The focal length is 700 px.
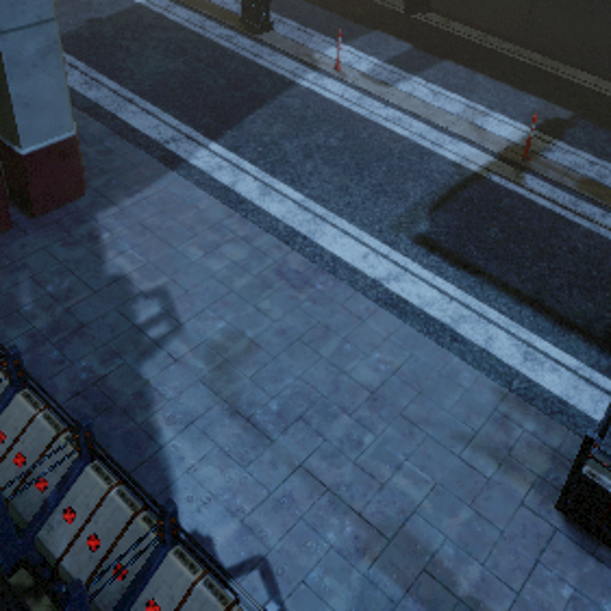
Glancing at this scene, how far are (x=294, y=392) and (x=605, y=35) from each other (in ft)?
38.4

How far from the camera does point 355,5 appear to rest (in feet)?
57.6

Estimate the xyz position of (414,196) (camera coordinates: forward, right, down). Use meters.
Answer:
(11.64, 1.87, -1.88)

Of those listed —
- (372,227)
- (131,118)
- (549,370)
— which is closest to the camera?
(549,370)

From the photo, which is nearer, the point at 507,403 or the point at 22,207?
the point at 507,403

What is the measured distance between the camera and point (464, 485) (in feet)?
26.3

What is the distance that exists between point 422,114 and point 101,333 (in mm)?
7631

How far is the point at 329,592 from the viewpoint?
23.9ft

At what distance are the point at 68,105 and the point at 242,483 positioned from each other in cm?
577

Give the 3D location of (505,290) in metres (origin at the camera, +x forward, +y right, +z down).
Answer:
(10.12, 2.96, -0.25)

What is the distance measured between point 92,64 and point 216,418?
9.22m

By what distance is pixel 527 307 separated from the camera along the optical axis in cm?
988

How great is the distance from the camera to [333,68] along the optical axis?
14779mm

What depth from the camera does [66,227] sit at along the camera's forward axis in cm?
1082

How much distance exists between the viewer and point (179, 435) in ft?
27.7

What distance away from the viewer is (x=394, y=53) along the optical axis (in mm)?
15578

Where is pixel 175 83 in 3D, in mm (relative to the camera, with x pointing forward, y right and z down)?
(14022, -2637, -4555)

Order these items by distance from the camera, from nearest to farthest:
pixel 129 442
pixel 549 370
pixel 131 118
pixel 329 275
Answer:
pixel 129 442
pixel 549 370
pixel 329 275
pixel 131 118

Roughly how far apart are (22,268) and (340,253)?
4348 mm

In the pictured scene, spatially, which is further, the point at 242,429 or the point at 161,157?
the point at 161,157

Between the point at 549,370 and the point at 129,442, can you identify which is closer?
the point at 129,442

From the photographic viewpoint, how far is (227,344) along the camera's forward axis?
933cm

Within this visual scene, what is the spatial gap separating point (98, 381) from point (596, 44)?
42.8ft
